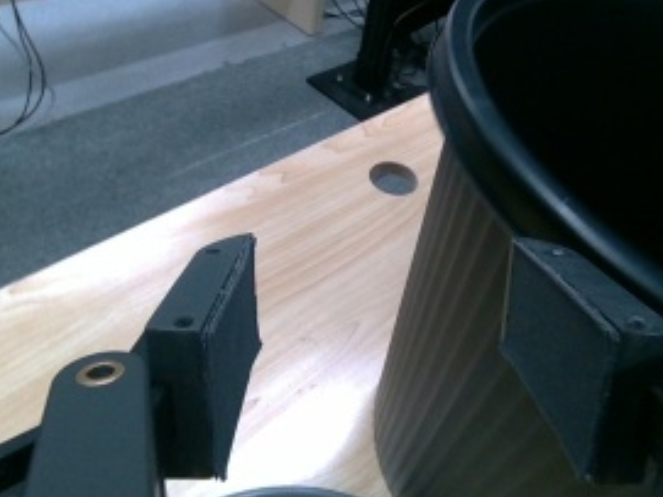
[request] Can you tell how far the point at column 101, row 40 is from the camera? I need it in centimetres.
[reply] Looks like 182.9cm.
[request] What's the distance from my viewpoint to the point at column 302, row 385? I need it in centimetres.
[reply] That's 37.6cm.
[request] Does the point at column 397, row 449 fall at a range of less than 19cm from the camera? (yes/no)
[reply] no
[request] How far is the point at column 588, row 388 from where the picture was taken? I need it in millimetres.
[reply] Around 75mm.
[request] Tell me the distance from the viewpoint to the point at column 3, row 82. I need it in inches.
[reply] About 63.5in from the camera.
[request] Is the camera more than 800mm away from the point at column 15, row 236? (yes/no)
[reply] yes
